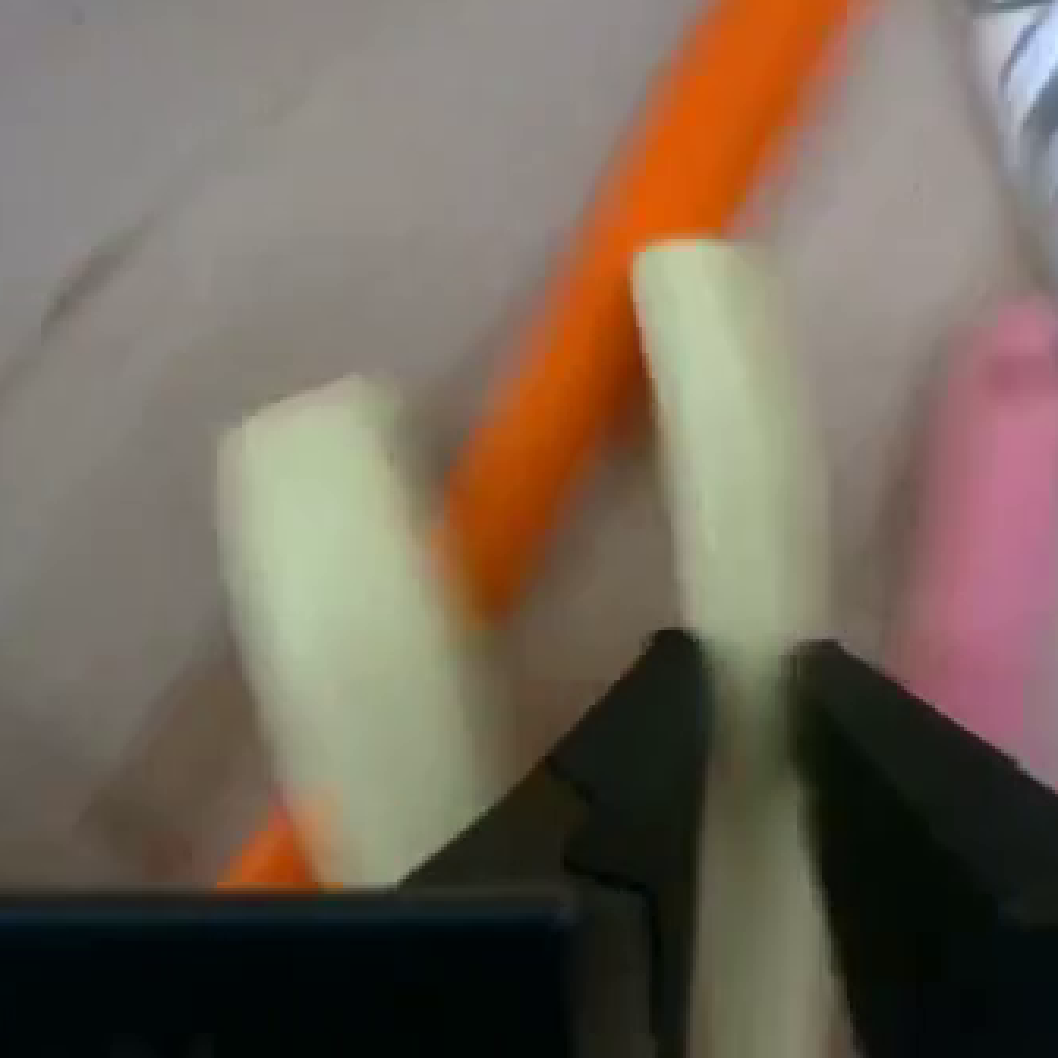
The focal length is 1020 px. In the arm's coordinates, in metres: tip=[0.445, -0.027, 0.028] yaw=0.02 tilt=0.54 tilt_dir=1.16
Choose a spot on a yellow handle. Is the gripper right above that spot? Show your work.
Yellow handle: pixel (725, 606)
Where the gripper would land: (748, 679)
Gap right in the image ~ -0.003 m
Gap up in the image ~ 0.008 m
Image right, in the arm's axes = (cos(yaw), sin(yaw)) = (cos(0.02), sin(0.02)) = (1.000, 0.020)
Image up, in the arm's axes = (-sin(yaw), cos(yaw)) = (-0.020, 1.000)
Move = gap right * image right + gap up * image up = -0.003 * (1.000, 0.020) + 0.008 * (-0.020, 1.000) = (-0.003, 0.008) m
Target = tip + move = (0.445, -0.027) + (-0.003, 0.008) = (0.442, -0.019) m
Distance to move = sqrt((-0.003)**2 + 0.008**2) = 0.009 m
Lined up (within 0.02 m)? 0.009 < 0.02, so yes
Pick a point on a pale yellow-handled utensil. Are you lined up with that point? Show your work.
Pale yellow-handled utensil: pixel (719, 426)
Where the gripper would land: (748, 679)
Gap right in the image ~ -0.003 m
Gap up in the image ~ 0.027 m
Image right, in the arm's axes = (cos(yaw), sin(yaw)) = (cos(0.02), sin(0.02)) = (1.000, 0.020)
Image up, in the arm's axes = (-sin(yaw), cos(yaw)) = (-0.020, 1.000)
Move = gap right * image right + gap up * image up = -0.003 * (1.000, 0.020) + 0.027 * (-0.020, 1.000) = (-0.004, 0.027) m
Target = tip + move = (0.445, -0.027) + (-0.004, 0.027) = (0.441, 0.000) m
Distance to move = sqrt((-0.004)**2 + 0.027**2) = 0.027 m
Lined up (within 0.02 m)? 0.027 >= 0.02, so no
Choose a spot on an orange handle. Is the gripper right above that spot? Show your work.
Orange handle: pixel (691, 146)
Where the gripper would land: (748, 679)
Gap right in the image ~ -0.006 m
Gap up in the image ~ 0.061 m
Image right, in the arm's axes = (cos(yaw), sin(yaw)) = (cos(0.02), sin(0.02)) = (1.000, 0.020)
Image up, in the arm's axes = (-sin(yaw), cos(yaw)) = (-0.020, 1.000)
Move = gap right * image right + gap up * image up = -0.006 * (1.000, 0.020) + 0.061 * (-0.020, 1.000) = (-0.007, 0.061) m
Target = tip + move = (0.445, -0.027) + (-0.007, 0.061) = (0.438, 0.034) m
Distance to move = sqrt((-0.007)**2 + 0.061**2) = 0.061 m
Lined up (within 0.02 m)? 0.061 >= 0.02, so no
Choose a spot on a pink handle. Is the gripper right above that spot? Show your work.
Pink handle: pixel (1009, 524)
Where the gripper would land: (748, 679)
Gap right in the image ~ 0.034 m
Gap up in the image ~ 0.018 m
Image right, in the arm's axes = (cos(yaw), sin(yaw)) = (cos(0.02), sin(0.02)) = (1.000, 0.020)
Image up, in the arm's axes = (-sin(yaw), cos(yaw)) = (-0.020, 1.000)
Move = gap right * image right + gap up * image up = 0.034 * (1.000, 0.020) + 0.018 * (-0.020, 1.000) = (0.034, 0.019) m
Target = tip + move = (0.445, -0.027) + (0.034, 0.019) = (0.479, -0.008) m
Distance to move = sqrt(0.034**2 + 0.019**2) = 0.039 m
Lined up (within 0.02 m)? 0.039 >= 0.02, so no
